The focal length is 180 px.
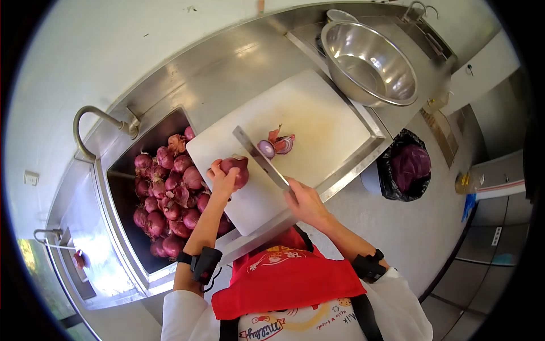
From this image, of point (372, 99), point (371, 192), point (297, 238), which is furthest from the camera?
point (371, 192)

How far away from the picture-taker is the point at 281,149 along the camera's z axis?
53.3 cm

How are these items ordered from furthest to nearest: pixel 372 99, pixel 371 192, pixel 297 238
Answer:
pixel 371 192 → pixel 297 238 → pixel 372 99

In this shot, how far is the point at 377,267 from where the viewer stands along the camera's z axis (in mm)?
260

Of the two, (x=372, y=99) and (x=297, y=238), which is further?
(x=297, y=238)

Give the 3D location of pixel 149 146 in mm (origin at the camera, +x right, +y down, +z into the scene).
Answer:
(-577, -66, 677)

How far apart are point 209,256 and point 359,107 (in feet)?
2.229

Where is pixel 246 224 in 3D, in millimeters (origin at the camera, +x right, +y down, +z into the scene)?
(-73, 190, 493)

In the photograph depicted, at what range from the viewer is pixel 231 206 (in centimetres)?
50.5

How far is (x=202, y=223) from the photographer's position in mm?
331

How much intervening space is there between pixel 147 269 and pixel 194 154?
55.0 centimetres

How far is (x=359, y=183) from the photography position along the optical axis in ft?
4.560

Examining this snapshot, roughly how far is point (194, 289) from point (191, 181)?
423mm

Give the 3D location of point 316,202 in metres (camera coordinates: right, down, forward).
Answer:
(0.094, 0.087, 0.353)

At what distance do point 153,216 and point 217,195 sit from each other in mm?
422

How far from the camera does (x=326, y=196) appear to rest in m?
0.525

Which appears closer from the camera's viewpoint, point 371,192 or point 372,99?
point 372,99

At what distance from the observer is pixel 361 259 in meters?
0.278

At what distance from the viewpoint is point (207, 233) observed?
0.328 metres

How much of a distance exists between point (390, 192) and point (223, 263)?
99.4 cm

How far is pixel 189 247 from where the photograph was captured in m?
0.297

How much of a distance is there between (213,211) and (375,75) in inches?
32.83
